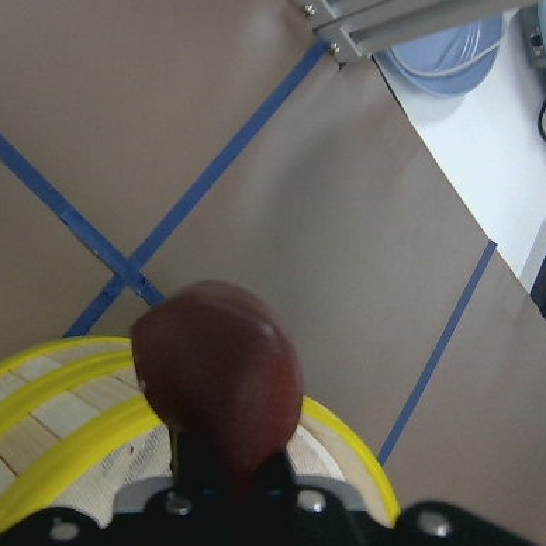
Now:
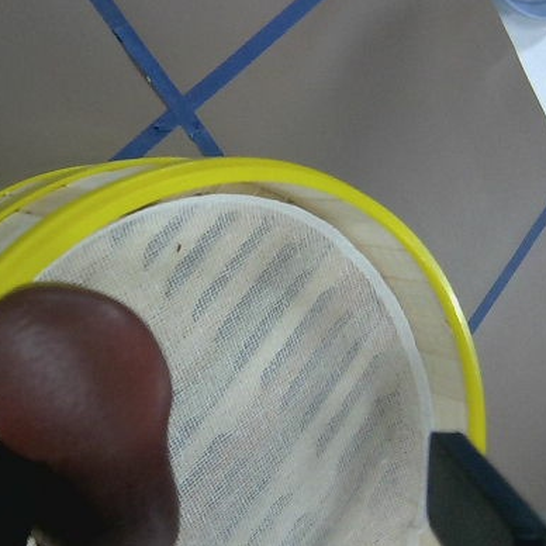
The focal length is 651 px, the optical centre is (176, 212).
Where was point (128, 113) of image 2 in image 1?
[80, 286]
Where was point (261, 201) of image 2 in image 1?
hidden
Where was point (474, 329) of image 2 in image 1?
[414, 405]
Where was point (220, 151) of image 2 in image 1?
[166, 300]
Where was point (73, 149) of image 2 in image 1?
[33, 329]
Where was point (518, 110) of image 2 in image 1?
[435, 200]
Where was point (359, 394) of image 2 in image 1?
hidden
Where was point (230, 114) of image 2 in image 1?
[171, 266]
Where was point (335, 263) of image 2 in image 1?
hidden
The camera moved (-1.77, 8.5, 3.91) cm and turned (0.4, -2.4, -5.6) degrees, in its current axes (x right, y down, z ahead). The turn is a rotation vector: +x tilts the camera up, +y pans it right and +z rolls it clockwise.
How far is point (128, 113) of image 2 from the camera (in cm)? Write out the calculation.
In image 1: (80, 286)
Lens distortion: small
With the camera's turn undone = (80, 286) rotated by (-0.4, 2.4, 5.6) degrees = (101, 282)
Shift in y = 282 − 113 = 169 px
Pixels from centre = 282 − 212 = 70 px
Depth = (focal length × move down − pixels from centre × move ahead) / shift = (651 × 8.5 − 70 × 3.91) / 169 = (5533.5 − 273.7) / 169 = 5259.8 / 169 = 31.1 cm
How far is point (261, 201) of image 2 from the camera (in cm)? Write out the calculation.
In image 1: hidden, so can't triangulate
Depth ≈ 23.2 cm
